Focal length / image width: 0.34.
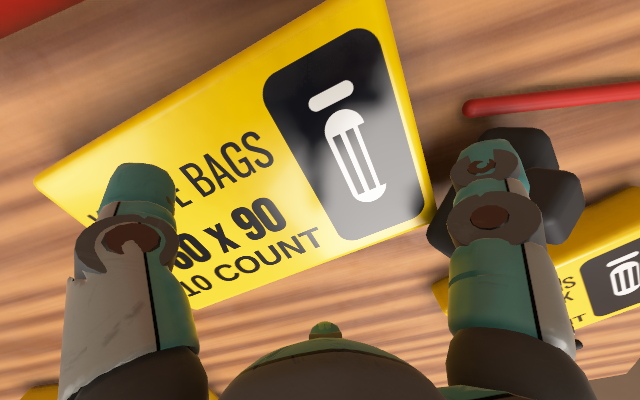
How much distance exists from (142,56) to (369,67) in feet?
0.586

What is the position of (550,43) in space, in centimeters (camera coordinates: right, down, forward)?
(19.1, -13.0, 19.8)

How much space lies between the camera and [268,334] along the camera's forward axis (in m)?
0.404

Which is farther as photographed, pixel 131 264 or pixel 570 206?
pixel 570 206

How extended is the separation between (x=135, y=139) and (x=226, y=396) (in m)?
0.202

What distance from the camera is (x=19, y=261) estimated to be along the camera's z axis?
295 millimetres

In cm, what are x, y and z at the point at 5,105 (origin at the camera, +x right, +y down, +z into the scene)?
(-26.8, -8.1, 20.3)

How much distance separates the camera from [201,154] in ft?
0.598

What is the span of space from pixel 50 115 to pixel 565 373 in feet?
1.123

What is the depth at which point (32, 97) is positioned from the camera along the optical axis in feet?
0.660

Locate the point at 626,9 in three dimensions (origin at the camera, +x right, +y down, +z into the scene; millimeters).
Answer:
(241, -150, 188)

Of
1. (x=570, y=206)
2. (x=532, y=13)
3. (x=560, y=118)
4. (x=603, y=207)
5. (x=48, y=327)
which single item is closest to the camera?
(x=570, y=206)

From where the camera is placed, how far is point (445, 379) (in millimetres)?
529

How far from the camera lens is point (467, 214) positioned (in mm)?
74

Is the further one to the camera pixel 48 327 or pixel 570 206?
pixel 48 327

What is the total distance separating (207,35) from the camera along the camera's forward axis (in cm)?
18.4

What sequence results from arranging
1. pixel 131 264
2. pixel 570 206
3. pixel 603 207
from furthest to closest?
pixel 603 207
pixel 570 206
pixel 131 264

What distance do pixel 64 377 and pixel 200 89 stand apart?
16.0 centimetres

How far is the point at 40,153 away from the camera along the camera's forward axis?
226 mm

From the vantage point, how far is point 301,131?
177mm

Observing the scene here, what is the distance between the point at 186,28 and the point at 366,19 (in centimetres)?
13.7

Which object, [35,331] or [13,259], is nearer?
[13,259]

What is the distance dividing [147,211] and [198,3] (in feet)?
0.588
